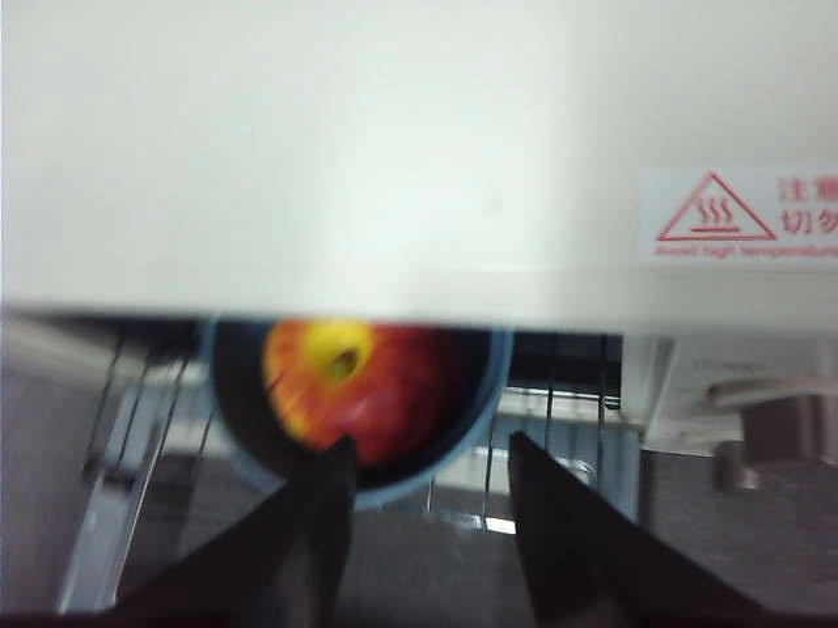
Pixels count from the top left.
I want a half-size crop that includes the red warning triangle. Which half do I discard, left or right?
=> left
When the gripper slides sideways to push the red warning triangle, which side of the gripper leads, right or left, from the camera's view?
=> right
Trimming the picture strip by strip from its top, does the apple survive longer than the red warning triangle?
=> yes
